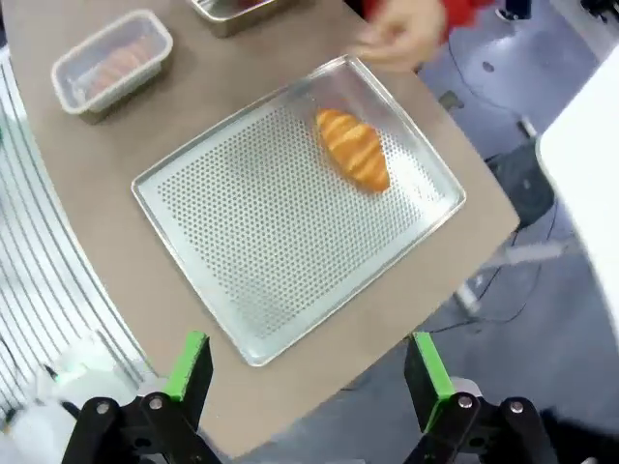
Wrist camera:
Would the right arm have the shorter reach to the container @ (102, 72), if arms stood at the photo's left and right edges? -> No.
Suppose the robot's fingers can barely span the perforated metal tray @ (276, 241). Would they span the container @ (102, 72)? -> Yes.
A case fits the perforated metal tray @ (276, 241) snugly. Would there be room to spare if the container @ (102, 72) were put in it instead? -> Yes.
